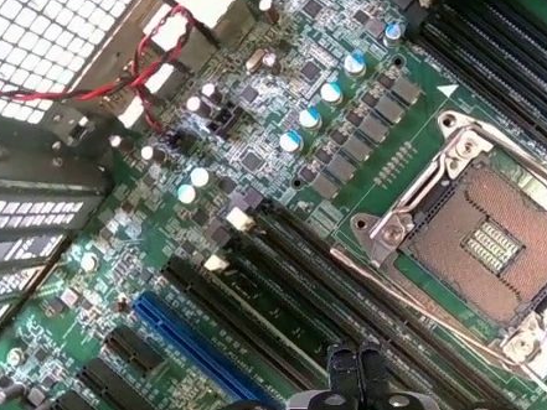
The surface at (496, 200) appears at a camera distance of 19.2cm.
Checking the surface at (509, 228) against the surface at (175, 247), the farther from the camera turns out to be the surface at (175, 247).
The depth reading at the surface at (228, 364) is 21.2cm.
